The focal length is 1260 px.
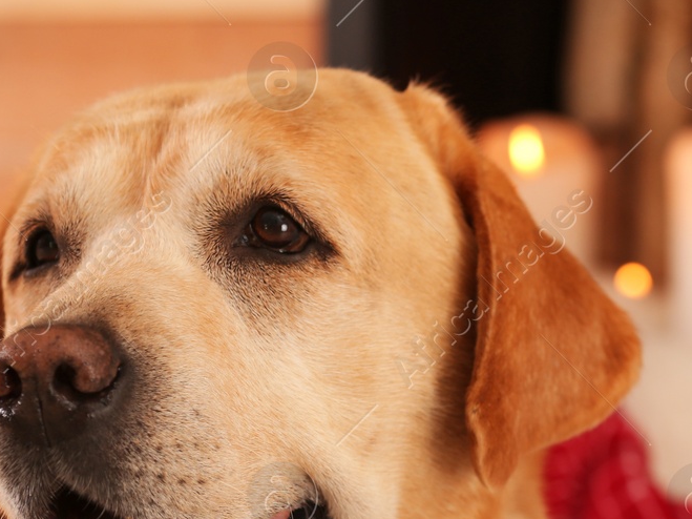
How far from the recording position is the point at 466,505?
3.35 ft

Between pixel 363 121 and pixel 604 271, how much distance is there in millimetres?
1688

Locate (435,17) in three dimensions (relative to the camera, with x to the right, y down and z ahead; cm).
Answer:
(15, -41, 214)

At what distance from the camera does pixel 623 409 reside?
2019 mm

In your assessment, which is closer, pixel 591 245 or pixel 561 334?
pixel 561 334

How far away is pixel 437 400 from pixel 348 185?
191mm

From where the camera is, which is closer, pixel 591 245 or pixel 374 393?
pixel 374 393

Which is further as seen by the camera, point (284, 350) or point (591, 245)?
point (591, 245)

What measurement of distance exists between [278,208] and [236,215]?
0.11 feet

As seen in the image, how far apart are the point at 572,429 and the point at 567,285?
0.39 ft

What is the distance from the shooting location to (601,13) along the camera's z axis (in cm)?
257

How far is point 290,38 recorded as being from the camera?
2.06 m

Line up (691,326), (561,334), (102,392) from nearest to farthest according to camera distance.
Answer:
(102,392) → (561,334) → (691,326)

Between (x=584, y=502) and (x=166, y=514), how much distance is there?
3.27 feet

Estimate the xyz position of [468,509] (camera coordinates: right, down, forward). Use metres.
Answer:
(0.10, 0.20, 1.02)

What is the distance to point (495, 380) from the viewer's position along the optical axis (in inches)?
38.2

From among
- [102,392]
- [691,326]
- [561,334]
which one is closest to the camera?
[102,392]

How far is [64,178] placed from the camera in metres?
1.04

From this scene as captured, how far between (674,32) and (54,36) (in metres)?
1.21

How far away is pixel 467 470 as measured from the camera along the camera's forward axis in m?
1.03

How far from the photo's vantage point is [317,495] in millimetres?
945

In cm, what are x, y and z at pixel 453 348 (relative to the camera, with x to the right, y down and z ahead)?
(9, 7, 104)

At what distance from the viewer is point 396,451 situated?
99 centimetres
